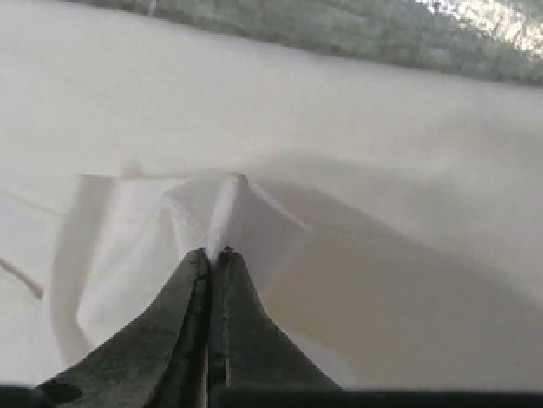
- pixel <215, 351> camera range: 92 mm
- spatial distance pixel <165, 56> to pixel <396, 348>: 129 mm
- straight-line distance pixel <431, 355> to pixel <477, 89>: 76 mm
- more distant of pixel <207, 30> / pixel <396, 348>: Pixel <207, 30>
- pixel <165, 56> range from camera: 245 mm
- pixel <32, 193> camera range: 301 mm
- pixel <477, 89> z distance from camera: 186 mm
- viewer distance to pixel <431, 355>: 200 mm
